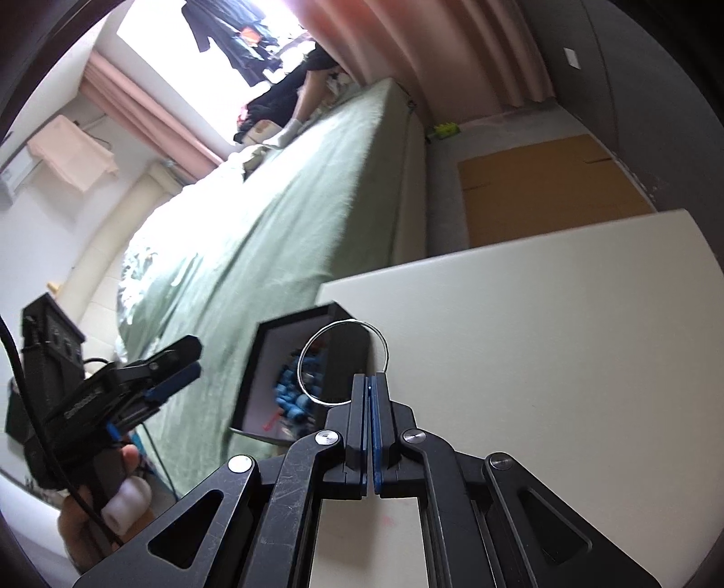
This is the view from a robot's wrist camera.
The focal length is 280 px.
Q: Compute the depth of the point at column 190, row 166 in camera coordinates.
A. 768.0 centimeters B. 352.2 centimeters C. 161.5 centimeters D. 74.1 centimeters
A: C.
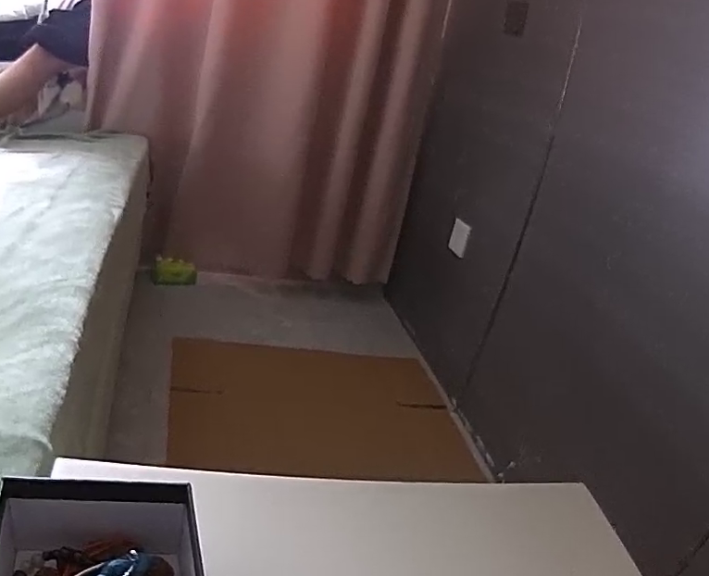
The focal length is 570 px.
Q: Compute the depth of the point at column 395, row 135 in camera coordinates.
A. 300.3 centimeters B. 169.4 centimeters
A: B.
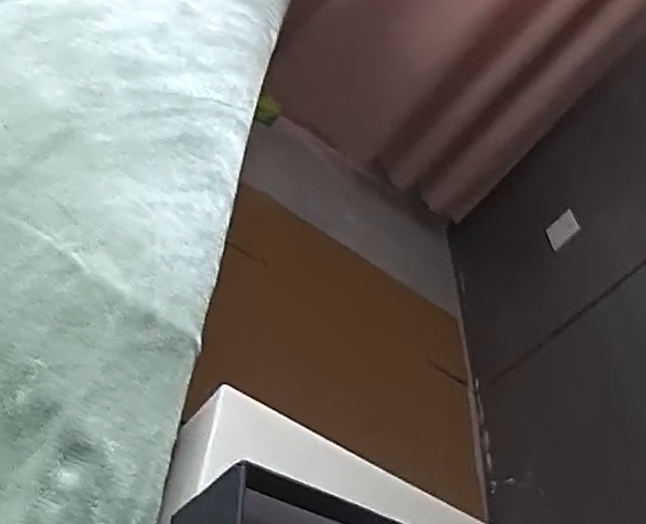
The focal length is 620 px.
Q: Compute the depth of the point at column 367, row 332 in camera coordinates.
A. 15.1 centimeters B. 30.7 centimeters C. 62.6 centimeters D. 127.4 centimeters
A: D.
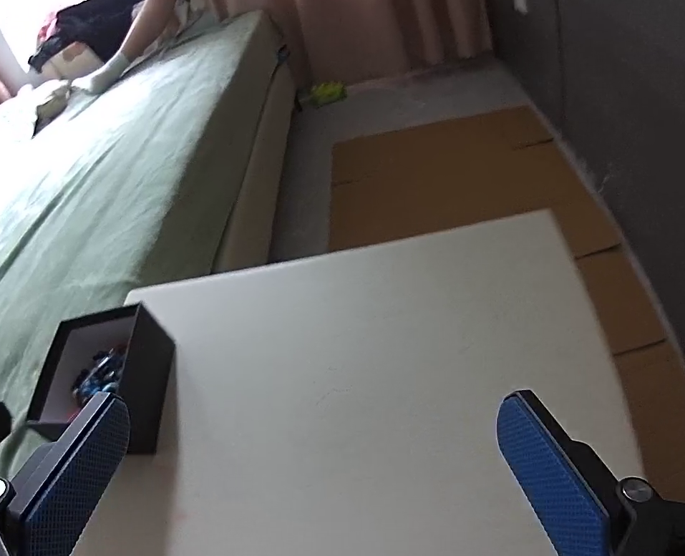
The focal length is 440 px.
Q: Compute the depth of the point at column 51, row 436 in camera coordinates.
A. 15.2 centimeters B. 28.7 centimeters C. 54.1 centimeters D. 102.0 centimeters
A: B.
